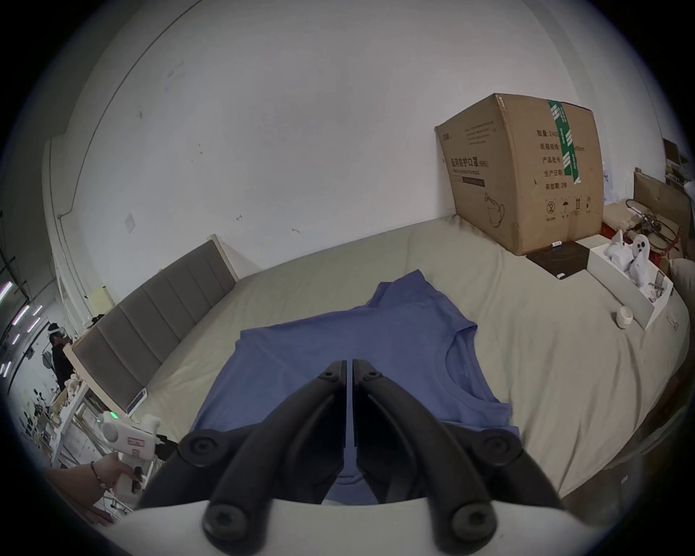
Straight-line distance, the surface at 297,232 to the surface at 270,184: 13.1 inches.
The surface at 270,184 is more remote from the camera than the surface at 424,129 by 8.8 inches.
Relative to the camera, the surface at 297,232 sits at a depth of 47.1 inches.
Checking the surface at 462,244 against the surface at 199,272, the farther from the camera turns out to be the surface at 199,272.
